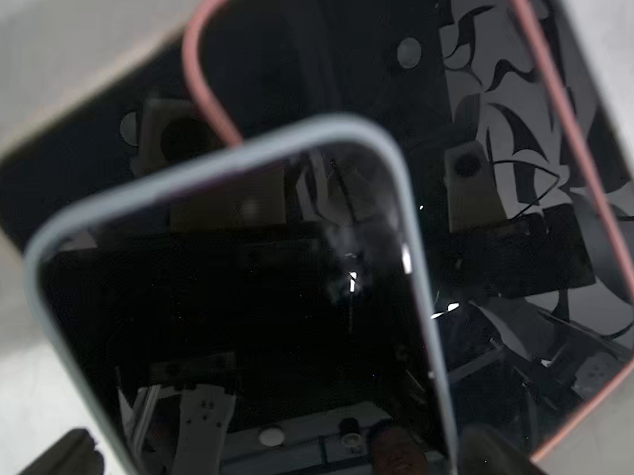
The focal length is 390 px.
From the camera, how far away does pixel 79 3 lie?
94mm

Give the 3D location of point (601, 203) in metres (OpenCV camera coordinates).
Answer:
(0.080, -0.009, 0.122)

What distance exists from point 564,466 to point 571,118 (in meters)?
0.143

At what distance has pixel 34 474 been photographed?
2.85 inches

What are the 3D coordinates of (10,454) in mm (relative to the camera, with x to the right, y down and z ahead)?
(-98, 65, 111)

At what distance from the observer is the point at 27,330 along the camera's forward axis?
10.6cm

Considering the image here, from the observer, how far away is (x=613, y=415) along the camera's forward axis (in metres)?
0.189

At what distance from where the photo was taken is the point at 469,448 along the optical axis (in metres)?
0.093

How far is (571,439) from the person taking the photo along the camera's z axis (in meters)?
0.184

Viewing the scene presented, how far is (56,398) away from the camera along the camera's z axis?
0.370 ft

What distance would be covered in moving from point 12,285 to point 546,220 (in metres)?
0.155

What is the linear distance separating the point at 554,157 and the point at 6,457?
184 millimetres

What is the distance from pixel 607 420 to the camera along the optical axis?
7.43 inches

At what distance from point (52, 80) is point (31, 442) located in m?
0.105

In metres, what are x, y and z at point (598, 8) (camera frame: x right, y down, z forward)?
(0.096, -0.075, 0.147)

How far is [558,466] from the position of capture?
0.179m

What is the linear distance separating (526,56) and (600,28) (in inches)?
2.78
